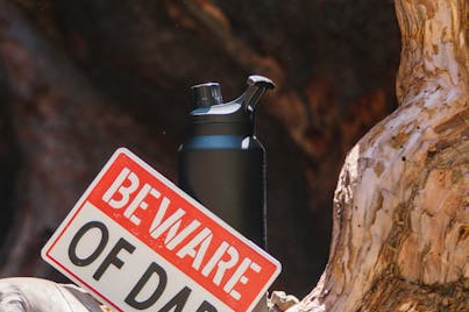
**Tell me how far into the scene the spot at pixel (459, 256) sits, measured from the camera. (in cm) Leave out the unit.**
134.6

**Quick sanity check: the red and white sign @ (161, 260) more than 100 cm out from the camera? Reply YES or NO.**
YES

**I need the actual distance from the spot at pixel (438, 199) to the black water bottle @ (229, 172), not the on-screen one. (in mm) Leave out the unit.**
262

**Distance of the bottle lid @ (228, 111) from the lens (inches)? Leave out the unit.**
60.2

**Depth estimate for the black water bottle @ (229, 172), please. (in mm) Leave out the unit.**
1522

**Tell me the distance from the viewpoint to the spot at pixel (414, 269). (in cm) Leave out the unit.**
135.6

